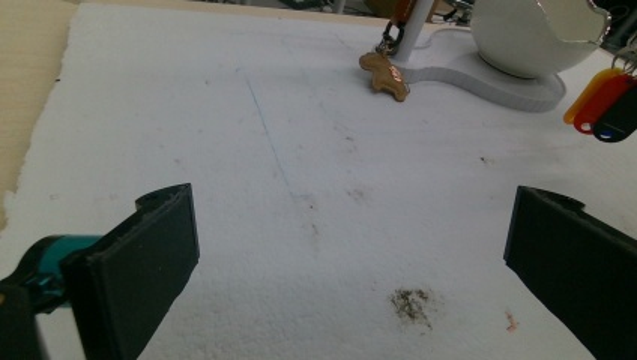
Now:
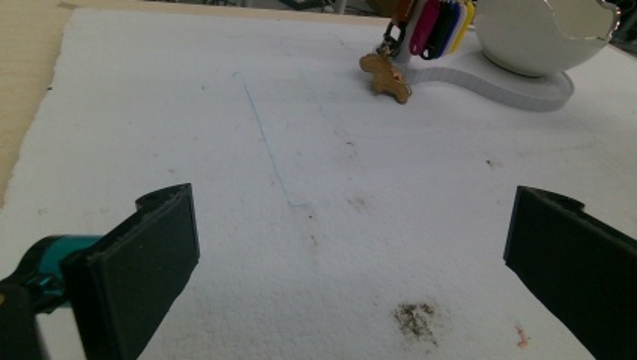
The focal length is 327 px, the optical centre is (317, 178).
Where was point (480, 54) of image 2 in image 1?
[476, 56]
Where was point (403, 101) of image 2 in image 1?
[401, 99]
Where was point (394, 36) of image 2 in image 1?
[393, 35]
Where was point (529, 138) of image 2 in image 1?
[522, 137]
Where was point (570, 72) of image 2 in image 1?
[562, 75]
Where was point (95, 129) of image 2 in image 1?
[103, 120]
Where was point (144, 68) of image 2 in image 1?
[150, 62]
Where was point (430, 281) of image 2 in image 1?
[425, 269]
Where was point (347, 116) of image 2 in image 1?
[347, 112]
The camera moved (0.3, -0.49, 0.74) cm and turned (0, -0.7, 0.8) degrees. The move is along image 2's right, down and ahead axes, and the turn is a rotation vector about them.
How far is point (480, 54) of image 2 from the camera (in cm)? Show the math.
Match in image 1: (476, 56)
Lens distortion: small
Without the rotation = (476, 56) rotated by (0, 0.7, -0.8) degrees = (479, 53)
Disparity in x = 479 - 480 = -1 px, too small to triangulate
Depth by eye: about 37.4 cm
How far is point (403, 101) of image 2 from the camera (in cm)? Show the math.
Match in image 1: (401, 99)
Lens distortion: small
Without the rotation = (401, 99) rotated by (0, 0.7, -0.8) degrees = (404, 98)
Disparity in y = 98 - 101 = -3 px, too small to triangulate
Depth by eye: about 29.0 cm
